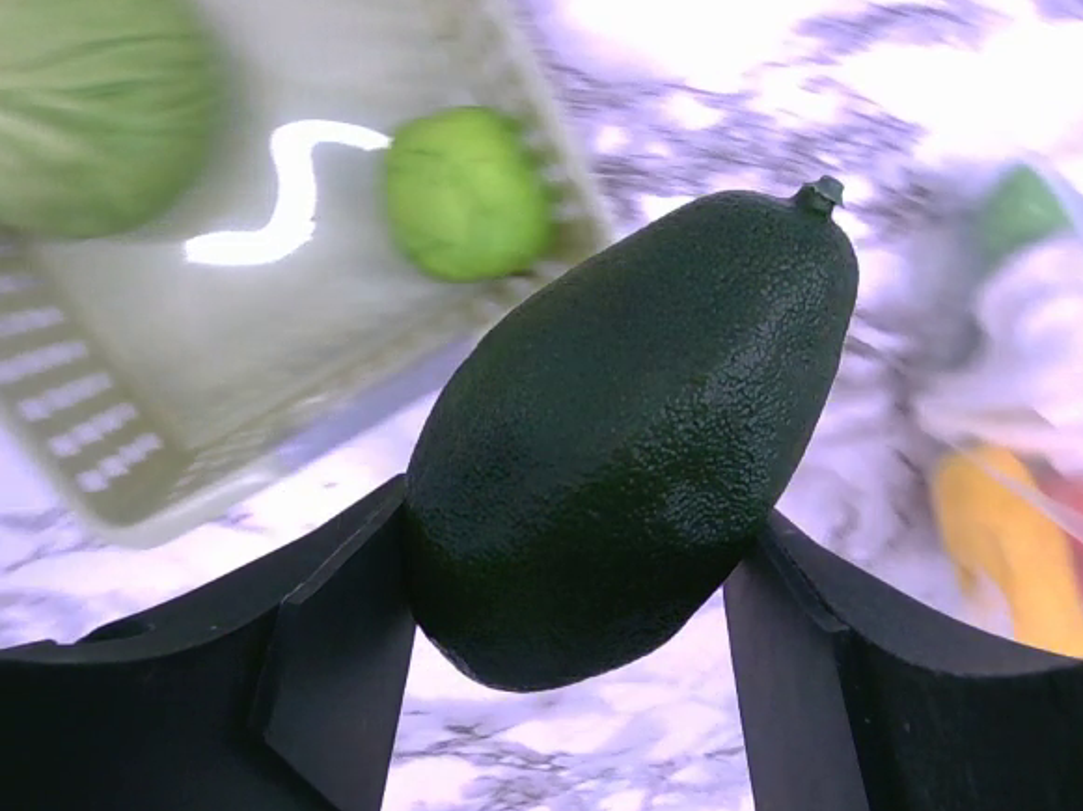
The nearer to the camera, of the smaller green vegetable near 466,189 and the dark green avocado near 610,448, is the dark green avocado.
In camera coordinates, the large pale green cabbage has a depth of 8.7 inches.
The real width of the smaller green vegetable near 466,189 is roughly 2.3 inches.
